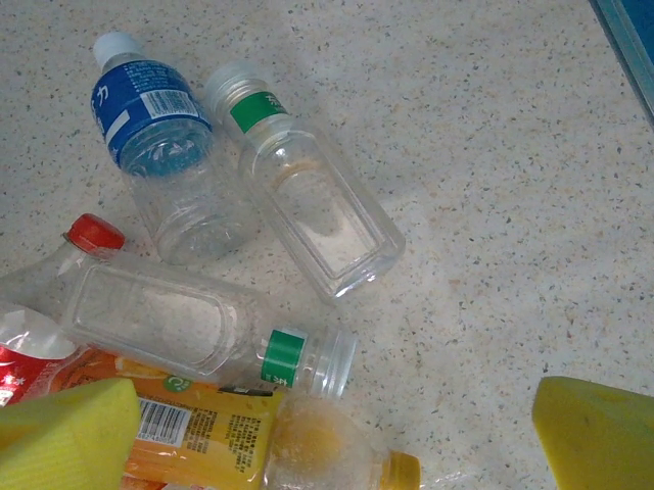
The gap between the jaw tips and the orange-labelled bottle @ (199, 439) is about 142 millimetres.
From the hand's current position, the blue bottle @ (153, 133) is to the left.
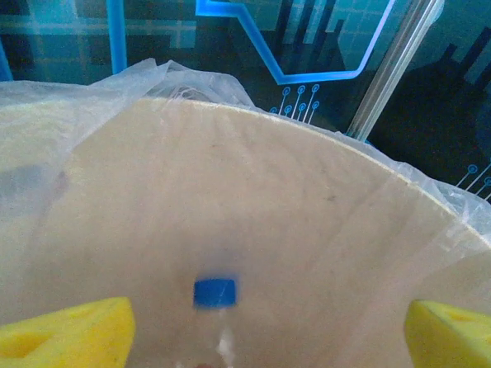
The gap between the jaw tips and the blue cap @ (215, 292) is about 148 millimetres.
